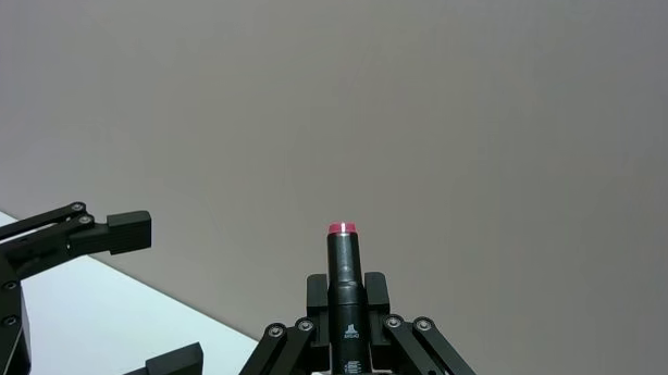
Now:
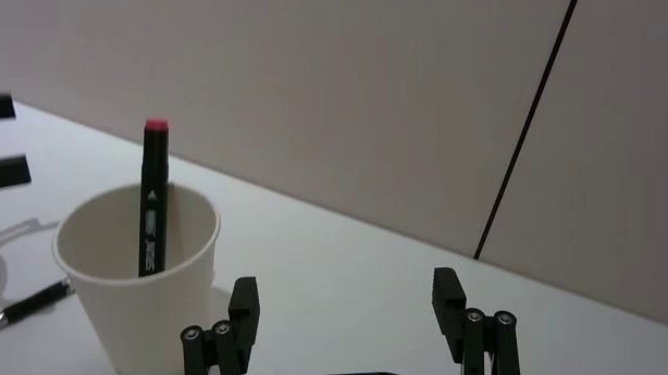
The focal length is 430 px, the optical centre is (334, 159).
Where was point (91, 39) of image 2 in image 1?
[185, 186]
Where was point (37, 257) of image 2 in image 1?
out of view
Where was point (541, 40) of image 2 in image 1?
out of view
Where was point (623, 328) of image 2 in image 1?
out of view
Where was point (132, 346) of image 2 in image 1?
out of view
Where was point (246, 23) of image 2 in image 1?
[408, 195]
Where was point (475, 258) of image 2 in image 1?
out of view
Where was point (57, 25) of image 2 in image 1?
[145, 165]
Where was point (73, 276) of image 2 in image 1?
out of view
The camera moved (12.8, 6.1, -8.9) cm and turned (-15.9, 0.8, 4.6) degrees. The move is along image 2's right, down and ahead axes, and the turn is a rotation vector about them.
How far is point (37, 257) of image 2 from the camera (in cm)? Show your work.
In image 1: out of view, so can't triangulate
Depth: about 38.5 cm
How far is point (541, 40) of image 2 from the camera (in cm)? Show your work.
In image 1: out of view, so can't triangulate
Depth: about 30.0 cm
